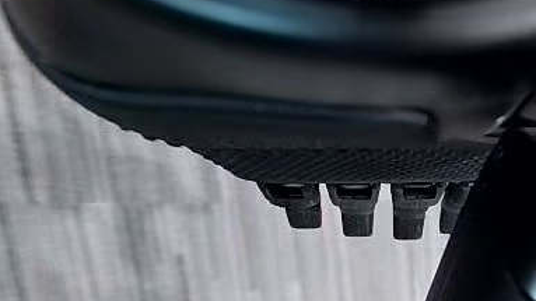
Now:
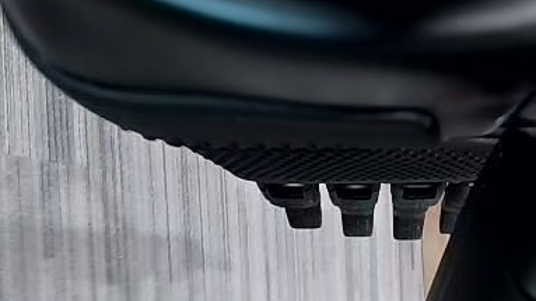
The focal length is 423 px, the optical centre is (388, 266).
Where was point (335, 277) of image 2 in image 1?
[402, 259]
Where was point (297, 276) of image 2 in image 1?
[375, 263]
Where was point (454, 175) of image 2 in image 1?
on the gripper
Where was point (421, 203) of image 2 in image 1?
on the gripper
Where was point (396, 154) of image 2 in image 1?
on the gripper
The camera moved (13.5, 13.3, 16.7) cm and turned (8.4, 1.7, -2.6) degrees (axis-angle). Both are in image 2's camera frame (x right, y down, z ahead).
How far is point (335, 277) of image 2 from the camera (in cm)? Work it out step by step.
Match in image 1: (402, 259)
Lens distortion: small
With the camera's turn undone = (402, 259) rotated by (-8.4, -1.7, 2.6) degrees = (388, 322)
Parallax in x = 388 - 335 = 53 px
Pixels from centre = 388 - 388 = 0 px
Depth = (focal length × move right - pixels from centre × move ahead) / parallax = (423 × 13.5 - 0 × 16.7) / 53 = (5710.5 - 0) / 53 = 5710.5 / 53 = 107.7 cm
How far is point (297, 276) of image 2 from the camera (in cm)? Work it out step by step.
Match in image 1: (375, 263)
Lens distortion: small
With the camera's turn undone = (375, 263) rotated by (-8.4, -1.7, 2.6) degrees = (361, 325)
Parallax in x = 361 - 297 = 64 px
Pixels from centre = 361 - 388 = -27 px
Depth = (focal length × move right - pixels from centre × move ahead) / parallax = (423 × 13.5 - (-27) × 16.7) / 64 = (5710.5 - (-450.9)) / 64 = 6161.4 / 64 = 96.3 cm
